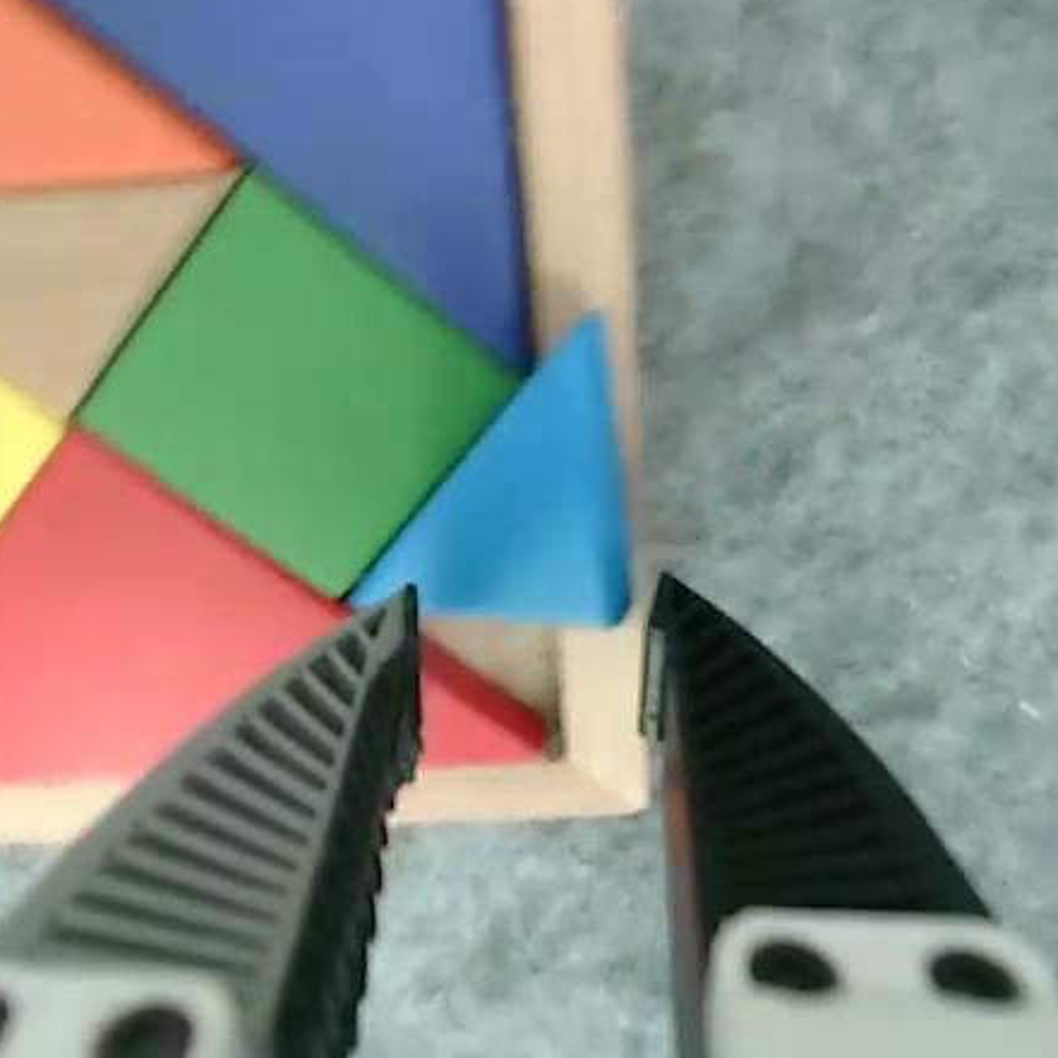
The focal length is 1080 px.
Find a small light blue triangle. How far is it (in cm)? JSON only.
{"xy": [529, 509], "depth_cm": 12.6}
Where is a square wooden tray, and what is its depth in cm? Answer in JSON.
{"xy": [569, 145], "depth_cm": 11.5}
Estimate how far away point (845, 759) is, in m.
0.096
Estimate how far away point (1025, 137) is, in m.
0.116
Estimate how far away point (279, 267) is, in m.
0.119
